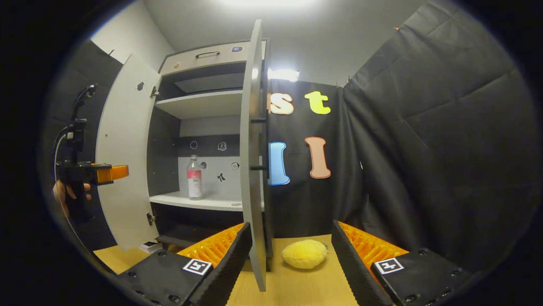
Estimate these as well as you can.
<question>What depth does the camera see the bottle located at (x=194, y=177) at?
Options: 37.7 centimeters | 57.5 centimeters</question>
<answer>57.5 centimeters</answer>
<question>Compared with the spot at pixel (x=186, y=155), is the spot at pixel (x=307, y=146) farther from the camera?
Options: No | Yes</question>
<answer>Yes</answer>
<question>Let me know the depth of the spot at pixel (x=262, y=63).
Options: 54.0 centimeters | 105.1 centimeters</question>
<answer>54.0 centimeters</answer>
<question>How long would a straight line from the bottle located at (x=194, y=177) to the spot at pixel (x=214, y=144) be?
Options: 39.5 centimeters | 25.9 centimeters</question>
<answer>25.9 centimeters</answer>
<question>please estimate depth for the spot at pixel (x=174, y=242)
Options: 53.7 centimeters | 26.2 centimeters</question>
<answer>53.7 centimeters</answer>
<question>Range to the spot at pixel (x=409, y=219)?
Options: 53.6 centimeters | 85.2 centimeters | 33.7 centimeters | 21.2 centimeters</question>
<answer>53.6 centimeters</answer>
